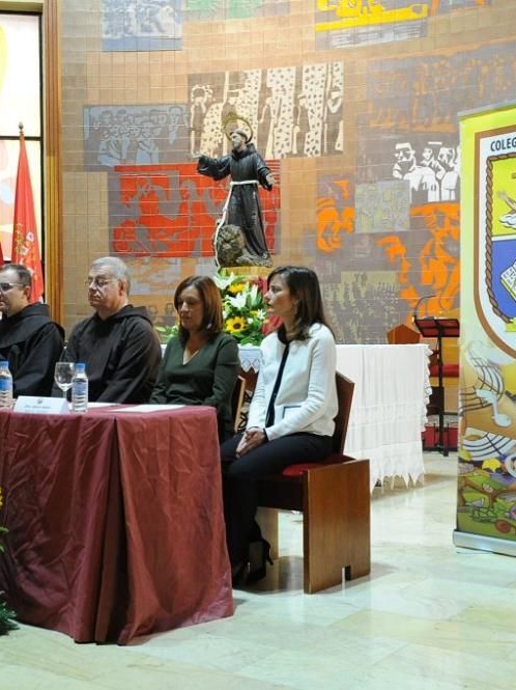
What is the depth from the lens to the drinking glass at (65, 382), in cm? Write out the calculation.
Edge pixels: (70, 362), (63, 397)
Physical size parallel to the image plane ≈ 12.6 cm
Size in the image = √((70 − 63)² + (397 − 362)²) = 36 px
Focal length ≈ 980 px
Distance = focal length × physical size / size in the image = 980 × 12.6 / 36 = 343.0 cm
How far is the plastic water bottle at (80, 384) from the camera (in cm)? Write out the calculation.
Edge pixels: (79, 362), (79, 412)
Physical size parallel to the image plane ≈ 16.6 cm
Size in the image = 412 − 362 = 50 px
Distance = focal length × physical size / size in the image = 980 × 16.6 / 50 = 325.4 cm
